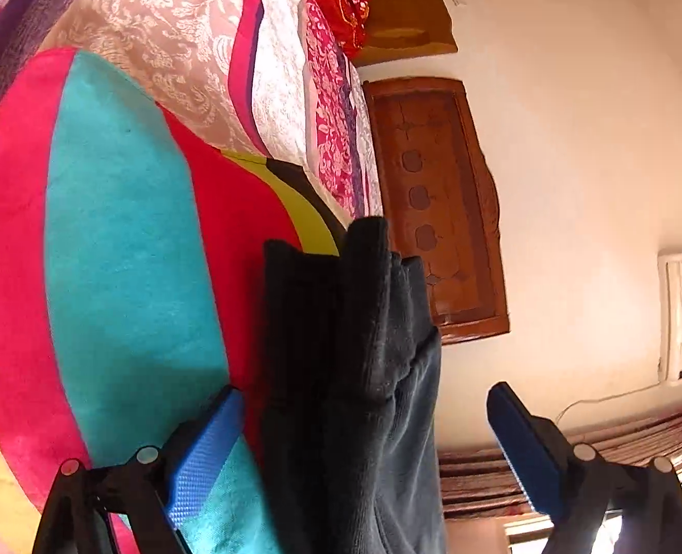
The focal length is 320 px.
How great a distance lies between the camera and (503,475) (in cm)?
119.8

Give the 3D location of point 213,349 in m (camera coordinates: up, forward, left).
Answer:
(-0.026, 0.109, 0.047)

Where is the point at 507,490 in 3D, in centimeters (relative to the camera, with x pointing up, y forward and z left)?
(-97.9, 107.7, -75.5)

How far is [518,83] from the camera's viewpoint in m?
1.471

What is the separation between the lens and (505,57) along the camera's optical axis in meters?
1.483

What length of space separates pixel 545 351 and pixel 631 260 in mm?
808

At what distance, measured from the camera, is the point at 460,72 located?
1.564 metres

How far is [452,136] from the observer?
1520 millimetres

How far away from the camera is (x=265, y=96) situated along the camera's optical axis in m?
0.493

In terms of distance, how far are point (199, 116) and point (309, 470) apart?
28.3 cm

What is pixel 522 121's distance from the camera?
1476mm

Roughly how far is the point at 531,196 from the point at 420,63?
1.066 metres

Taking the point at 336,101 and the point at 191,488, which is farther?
the point at 336,101

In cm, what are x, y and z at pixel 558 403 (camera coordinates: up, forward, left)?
(-71.4, 141.7, -125.2)

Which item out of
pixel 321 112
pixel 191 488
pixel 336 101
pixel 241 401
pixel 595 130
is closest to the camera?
pixel 191 488

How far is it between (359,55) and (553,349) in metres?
2.097

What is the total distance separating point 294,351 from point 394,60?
6.970 feet

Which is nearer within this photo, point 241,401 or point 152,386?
point 152,386

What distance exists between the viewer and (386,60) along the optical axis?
5.518 ft

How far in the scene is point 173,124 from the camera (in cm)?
13.7

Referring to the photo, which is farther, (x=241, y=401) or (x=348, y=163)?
(x=348, y=163)

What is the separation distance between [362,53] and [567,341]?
2104 mm

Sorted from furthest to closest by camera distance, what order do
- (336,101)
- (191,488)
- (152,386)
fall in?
1. (336,101)
2. (152,386)
3. (191,488)
